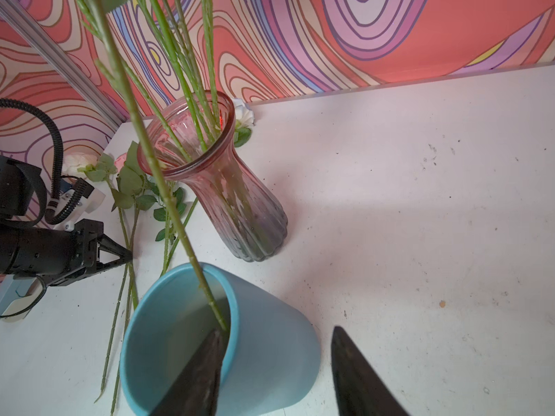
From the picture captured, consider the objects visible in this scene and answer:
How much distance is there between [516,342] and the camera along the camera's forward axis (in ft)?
0.80

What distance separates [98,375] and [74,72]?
2.301 ft

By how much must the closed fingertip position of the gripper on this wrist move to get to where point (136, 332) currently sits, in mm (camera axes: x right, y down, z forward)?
(-81, 17, 39)

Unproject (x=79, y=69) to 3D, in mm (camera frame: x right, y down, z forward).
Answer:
(-542, -354, 627)

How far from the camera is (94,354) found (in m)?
0.37

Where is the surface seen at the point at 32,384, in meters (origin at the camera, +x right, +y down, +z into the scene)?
(-0.400, 0.270, 0.374)

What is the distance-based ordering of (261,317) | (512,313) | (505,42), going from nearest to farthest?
(261,317) < (512,313) < (505,42)

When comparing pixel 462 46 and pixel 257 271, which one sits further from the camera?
pixel 462 46

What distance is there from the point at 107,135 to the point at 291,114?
0.60 m

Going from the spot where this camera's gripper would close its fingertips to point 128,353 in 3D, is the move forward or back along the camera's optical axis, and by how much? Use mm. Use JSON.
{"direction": "forward", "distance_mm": 32}

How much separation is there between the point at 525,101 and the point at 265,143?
438mm

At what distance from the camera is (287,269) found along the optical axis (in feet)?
1.14

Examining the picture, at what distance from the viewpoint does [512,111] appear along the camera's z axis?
1.223 feet

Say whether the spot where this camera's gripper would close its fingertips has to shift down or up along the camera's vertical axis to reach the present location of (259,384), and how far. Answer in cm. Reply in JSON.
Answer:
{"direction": "down", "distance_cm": 4.8}

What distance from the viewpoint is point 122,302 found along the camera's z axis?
0.40 m

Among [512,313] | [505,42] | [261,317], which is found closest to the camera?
[261,317]

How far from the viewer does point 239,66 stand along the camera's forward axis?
21.57 inches

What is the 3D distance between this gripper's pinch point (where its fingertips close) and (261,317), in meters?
0.05

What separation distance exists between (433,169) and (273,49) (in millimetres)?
391

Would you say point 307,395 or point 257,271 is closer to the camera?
point 307,395

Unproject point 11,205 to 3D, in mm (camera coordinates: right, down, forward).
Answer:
(-300, -3, 257)

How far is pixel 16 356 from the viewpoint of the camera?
409mm

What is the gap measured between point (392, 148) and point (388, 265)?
19.5 cm

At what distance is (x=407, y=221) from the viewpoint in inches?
13.14

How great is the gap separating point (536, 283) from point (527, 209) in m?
0.09

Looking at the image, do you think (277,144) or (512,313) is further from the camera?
(277,144)

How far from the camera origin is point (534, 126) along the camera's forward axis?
35.1 centimetres
